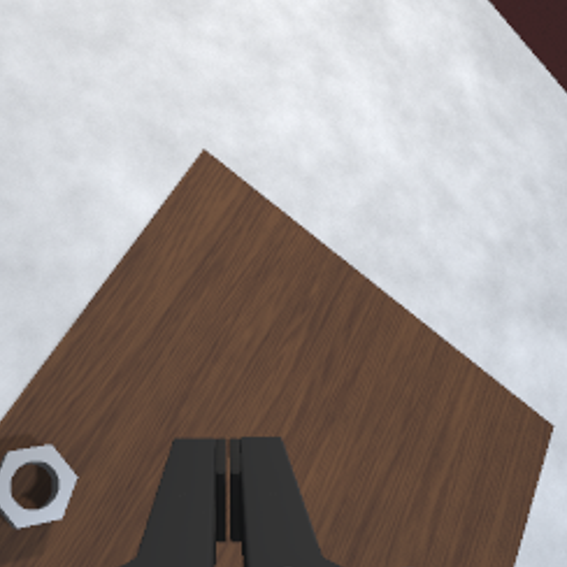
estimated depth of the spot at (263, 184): 482 millimeters.
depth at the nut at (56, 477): 331 millimeters.
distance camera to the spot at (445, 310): 527 millimeters.
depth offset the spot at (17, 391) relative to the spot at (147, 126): -99 millimeters.
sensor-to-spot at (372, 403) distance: 464 millimeters.
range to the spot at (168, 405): 391 millimeters.
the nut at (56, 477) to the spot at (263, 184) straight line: 253 millimeters.
